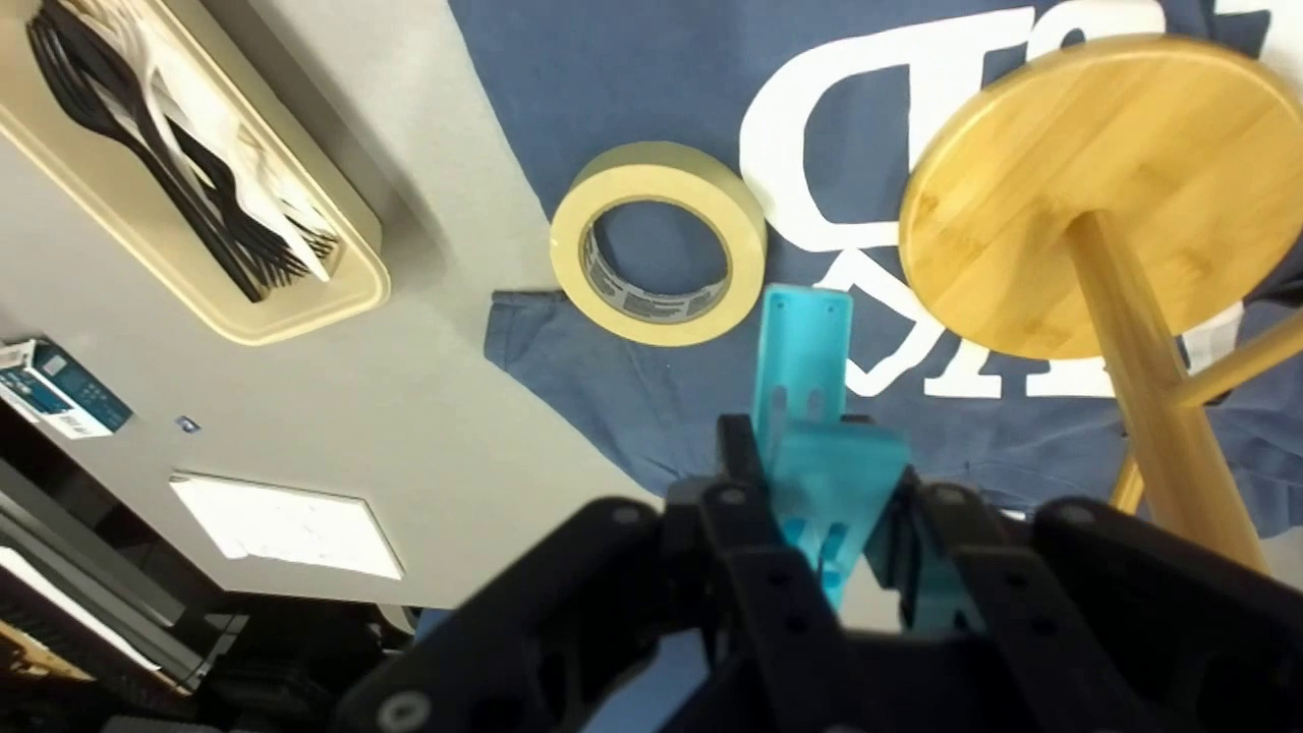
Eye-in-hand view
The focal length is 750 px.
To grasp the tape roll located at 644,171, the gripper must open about 11.4 cm.
